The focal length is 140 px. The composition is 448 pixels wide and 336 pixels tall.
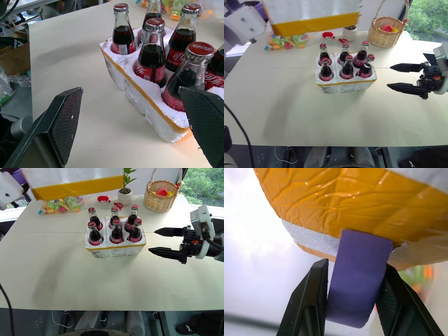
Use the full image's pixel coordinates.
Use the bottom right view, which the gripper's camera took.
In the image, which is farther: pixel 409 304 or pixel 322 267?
pixel 322 267

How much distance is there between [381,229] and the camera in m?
0.065

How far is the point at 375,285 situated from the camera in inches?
2.83

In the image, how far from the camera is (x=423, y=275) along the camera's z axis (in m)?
0.338

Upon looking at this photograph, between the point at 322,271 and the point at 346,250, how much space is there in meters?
0.022

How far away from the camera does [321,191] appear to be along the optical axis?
0.062m

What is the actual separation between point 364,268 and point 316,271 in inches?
1.13

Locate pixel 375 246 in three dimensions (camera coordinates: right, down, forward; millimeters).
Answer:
(20, -3, 69)

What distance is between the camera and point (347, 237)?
71 mm

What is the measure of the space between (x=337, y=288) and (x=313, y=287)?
0.042 ft

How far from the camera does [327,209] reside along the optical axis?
0.220ft

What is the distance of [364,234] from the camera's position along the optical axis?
70mm

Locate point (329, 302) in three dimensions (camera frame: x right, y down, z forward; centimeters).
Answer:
(-0.4, 2.8, 7.8)

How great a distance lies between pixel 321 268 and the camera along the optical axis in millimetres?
86

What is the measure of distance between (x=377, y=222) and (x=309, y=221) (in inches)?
1.46

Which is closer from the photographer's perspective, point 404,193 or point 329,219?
point 404,193

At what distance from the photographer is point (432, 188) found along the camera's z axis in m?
0.047

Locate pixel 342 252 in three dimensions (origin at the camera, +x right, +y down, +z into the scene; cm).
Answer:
(0.3, 0.0, 7.3)

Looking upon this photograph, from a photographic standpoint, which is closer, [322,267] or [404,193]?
[404,193]

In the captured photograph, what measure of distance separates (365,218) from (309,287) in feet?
0.140
